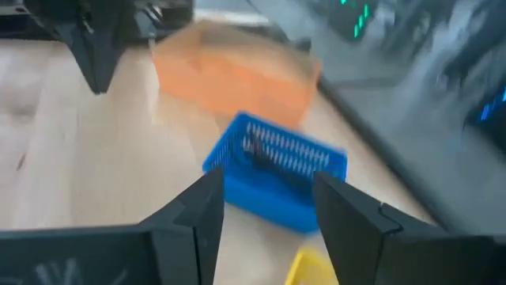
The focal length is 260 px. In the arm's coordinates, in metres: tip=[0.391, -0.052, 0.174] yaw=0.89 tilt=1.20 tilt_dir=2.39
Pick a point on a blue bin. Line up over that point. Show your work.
Blue bin: pixel (272, 171)
Going straight down, the gripper lands: below the image
Gap right in the image ≈ 0.050 m
Gap up in the image ≈ 0.170 m
Image right, in the arm's axes = (cos(yaw), sin(yaw)) = (cos(0.89), sin(0.89)) = (0.629, 0.777)
Image up, in the arm's axes = (-sin(yaw), cos(yaw)) = (-0.777, 0.629)
Move = gap right · image right + gap up · image up = 0.050 · (0.629, 0.777) + 0.170 · (-0.777, 0.629) = (-0.101, 0.146) m
New position = tip + move = (0.391, -0.052) + (-0.101, 0.146) = (0.290, 0.094) m
Length of the move = √((-0.101)² + 0.146²) = 0.178 m
Lined up before moving (within 0.02 m)? 0.178 ≥ 0.02, so no
